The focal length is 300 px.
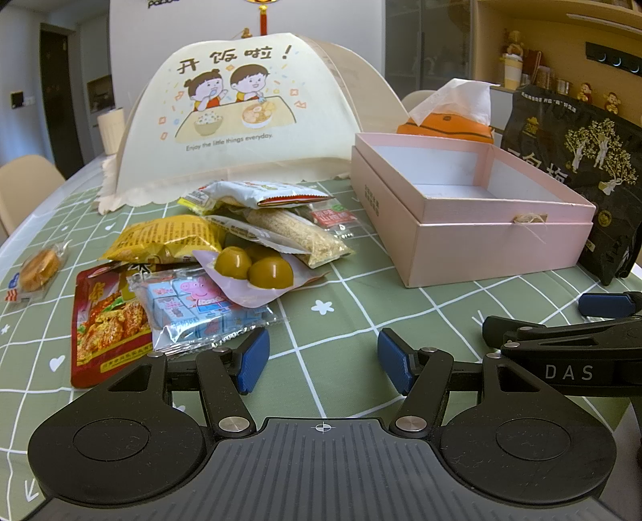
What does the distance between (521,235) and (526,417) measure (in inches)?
6.95

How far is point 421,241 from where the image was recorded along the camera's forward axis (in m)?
0.180

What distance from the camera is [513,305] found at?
7.24 inches

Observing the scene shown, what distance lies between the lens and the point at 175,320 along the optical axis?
14.0 cm

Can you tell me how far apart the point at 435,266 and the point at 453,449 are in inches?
6.11

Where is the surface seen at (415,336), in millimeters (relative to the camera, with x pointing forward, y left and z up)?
(167, -55, -42)

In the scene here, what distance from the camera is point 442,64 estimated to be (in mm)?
1258

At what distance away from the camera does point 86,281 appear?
0.617 ft

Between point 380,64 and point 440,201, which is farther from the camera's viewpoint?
point 380,64

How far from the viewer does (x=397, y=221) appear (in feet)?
0.691

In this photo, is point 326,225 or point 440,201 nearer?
point 440,201

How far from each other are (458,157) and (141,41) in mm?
1926

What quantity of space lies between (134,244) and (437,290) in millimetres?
223

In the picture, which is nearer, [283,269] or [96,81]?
[283,269]

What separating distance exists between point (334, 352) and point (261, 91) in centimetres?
36.0

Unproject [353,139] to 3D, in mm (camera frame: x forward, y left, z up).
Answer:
(366, -42, 164)

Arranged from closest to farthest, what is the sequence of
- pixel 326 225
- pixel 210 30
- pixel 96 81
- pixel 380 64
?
pixel 326 225, pixel 210 30, pixel 380 64, pixel 96 81

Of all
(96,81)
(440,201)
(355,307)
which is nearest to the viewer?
(440,201)

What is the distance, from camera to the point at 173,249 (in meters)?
0.199

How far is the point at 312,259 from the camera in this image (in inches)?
8.06

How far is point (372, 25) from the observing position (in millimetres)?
1528

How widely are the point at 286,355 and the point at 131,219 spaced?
0.268 m

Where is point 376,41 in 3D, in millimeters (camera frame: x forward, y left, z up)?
(1609, -379, 1528)
